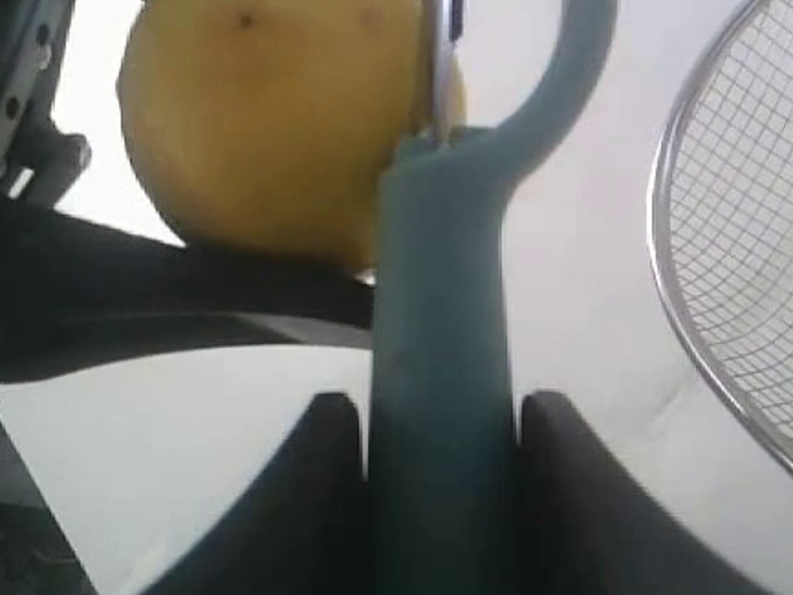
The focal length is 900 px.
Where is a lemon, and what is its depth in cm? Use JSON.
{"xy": [273, 96], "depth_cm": 12.3}
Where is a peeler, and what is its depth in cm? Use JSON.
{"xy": [444, 427], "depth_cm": 10.1}
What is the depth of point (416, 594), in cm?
9.5
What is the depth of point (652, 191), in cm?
30.0
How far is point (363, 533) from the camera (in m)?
0.11
